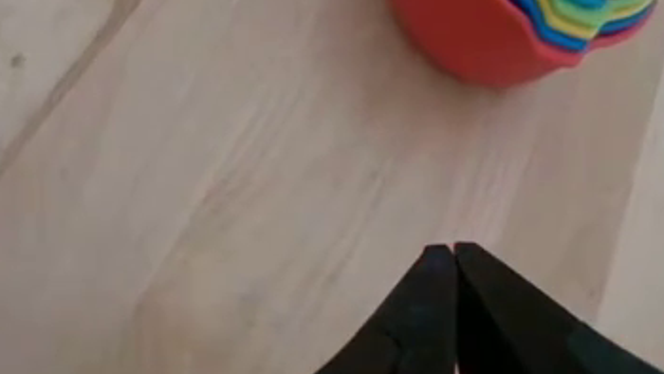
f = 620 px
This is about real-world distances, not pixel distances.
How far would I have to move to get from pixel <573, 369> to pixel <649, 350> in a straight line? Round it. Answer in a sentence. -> The estimated distance from pixel <649, 350> to pixel <573, 369> is 0.19 metres.
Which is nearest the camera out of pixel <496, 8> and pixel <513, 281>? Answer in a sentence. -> Of pixel <496, 8> and pixel <513, 281>, the one in front from the camera's view is pixel <513, 281>.
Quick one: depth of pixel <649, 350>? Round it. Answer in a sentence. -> Pixel <649, 350> lies at roughly 0.22 metres from the camera.
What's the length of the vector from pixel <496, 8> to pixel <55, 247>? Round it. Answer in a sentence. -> Measured in 3D, the distance from pixel <496, 8> to pixel <55, 247> is 0.13 metres.
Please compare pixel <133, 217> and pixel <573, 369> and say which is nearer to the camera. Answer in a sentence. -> Measured from the camera, the closer of pixel <133, 217> and pixel <573, 369> is pixel <573, 369>.
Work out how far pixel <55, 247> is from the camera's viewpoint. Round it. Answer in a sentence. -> The camera depth at pixel <55, 247> is 0.17 metres.
